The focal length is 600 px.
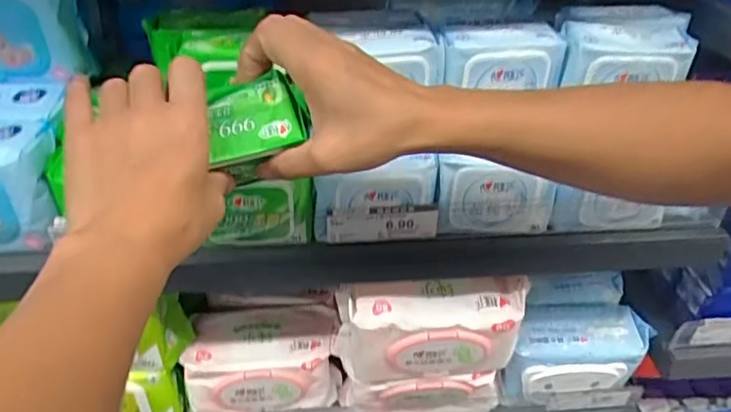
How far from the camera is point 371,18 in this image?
600mm

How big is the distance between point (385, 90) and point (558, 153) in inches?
4.73

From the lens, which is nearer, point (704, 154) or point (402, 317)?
point (704, 154)

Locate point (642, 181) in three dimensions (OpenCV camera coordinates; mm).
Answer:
(183, -16, 401)

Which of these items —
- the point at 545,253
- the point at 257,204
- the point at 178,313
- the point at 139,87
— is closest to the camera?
the point at 139,87

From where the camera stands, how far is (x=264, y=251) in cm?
54.3

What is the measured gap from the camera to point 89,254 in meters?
0.28

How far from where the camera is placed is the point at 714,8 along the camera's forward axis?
1.955ft

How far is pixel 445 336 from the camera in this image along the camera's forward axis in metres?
0.59

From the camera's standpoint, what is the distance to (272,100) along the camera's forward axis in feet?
1.28

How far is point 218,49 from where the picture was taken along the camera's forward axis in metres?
0.52

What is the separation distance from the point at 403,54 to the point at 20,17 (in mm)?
348

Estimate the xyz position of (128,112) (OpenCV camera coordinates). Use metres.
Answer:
(-0.133, -0.053, 0.334)

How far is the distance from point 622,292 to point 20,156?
26.23 inches

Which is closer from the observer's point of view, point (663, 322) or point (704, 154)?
point (704, 154)

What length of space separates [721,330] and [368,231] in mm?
427

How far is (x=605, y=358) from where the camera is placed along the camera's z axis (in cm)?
68.1

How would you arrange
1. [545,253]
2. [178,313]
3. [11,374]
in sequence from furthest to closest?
[178,313] > [545,253] > [11,374]

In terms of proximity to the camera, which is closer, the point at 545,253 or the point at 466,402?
the point at 545,253

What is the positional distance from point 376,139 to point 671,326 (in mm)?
495

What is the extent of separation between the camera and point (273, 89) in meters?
0.39

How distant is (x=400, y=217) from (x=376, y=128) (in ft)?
0.55

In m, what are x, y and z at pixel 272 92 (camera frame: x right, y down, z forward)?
(-0.061, -0.074, 0.391)
